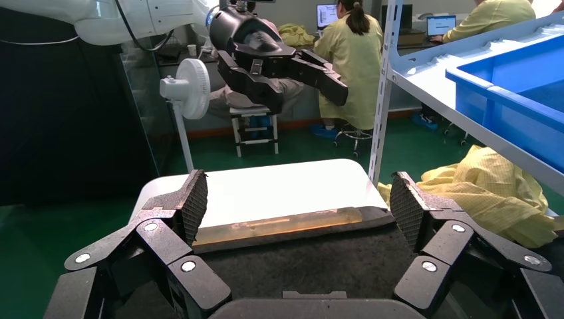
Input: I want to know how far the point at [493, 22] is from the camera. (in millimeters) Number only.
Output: 2058
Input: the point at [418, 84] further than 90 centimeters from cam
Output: No.
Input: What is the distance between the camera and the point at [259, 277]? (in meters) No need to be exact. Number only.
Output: 0.48
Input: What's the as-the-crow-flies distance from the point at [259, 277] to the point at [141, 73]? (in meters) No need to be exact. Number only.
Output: 1.82
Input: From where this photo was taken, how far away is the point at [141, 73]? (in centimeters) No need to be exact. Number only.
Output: 187
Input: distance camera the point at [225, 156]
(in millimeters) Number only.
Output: 2416
